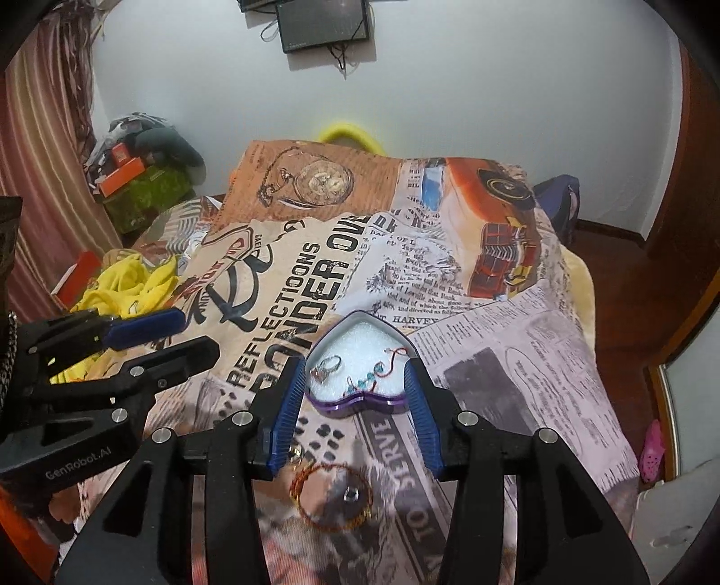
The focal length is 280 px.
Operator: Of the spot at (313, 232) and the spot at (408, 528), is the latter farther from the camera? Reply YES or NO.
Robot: NO
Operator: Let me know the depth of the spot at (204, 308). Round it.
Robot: 31 cm
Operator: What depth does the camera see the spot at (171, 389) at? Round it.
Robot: 22 cm
